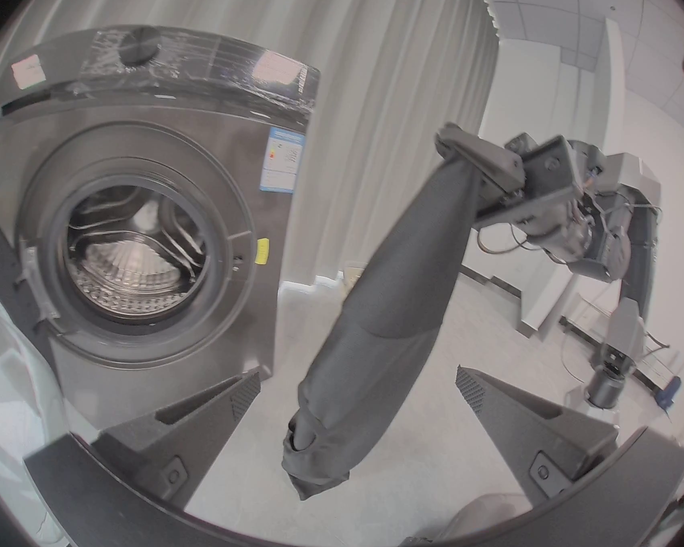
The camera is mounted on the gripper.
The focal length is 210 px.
pixel (499, 130) z-depth	158.0 centimetres.
pixel (367, 198) observed depth	121.9 centimetres.
dist pixel (381, 129) to pixel (470, 172)	106.0 centimetres.
